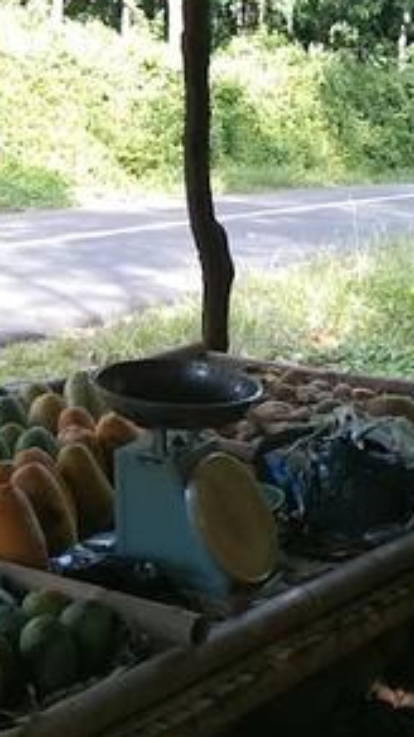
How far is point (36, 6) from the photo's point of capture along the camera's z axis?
60.0 feet

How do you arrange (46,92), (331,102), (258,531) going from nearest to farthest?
(258,531), (46,92), (331,102)

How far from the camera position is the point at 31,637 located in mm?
2222

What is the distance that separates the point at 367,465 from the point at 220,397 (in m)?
0.45

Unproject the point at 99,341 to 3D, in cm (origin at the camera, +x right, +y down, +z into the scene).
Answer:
(-62, -15, 780)

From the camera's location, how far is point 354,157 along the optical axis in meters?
20.2

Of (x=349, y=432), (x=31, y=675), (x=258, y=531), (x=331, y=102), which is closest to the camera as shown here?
(x=31, y=675)

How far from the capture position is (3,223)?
42.3 feet

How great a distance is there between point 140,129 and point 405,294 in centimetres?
853

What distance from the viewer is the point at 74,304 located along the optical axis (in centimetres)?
920

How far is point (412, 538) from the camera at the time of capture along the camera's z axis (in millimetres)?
2963

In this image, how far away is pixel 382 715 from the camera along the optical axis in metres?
3.73

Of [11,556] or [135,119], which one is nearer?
[11,556]

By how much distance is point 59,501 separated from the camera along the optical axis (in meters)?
2.87

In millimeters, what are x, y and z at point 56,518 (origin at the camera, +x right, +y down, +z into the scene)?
(-318, 316, 2858)

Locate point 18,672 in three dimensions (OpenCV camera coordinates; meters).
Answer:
(-0.31, 0.49, 2.21)

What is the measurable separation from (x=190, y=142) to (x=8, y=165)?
421 inches

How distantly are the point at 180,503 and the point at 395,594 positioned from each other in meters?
0.55

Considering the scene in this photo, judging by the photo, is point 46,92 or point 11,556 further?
point 46,92

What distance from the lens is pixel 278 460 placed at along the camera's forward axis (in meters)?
3.10

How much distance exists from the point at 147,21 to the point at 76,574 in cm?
2057

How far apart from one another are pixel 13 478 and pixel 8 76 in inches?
541

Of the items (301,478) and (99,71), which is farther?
(99,71)
